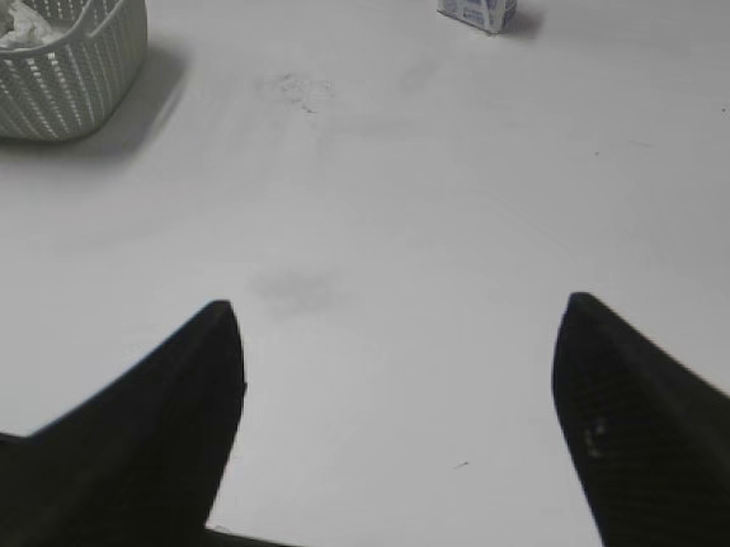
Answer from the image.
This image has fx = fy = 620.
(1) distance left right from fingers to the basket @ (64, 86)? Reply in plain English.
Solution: From here, 0.198 meters left.
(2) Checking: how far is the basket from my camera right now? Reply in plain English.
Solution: Maybe 0.376 meters.
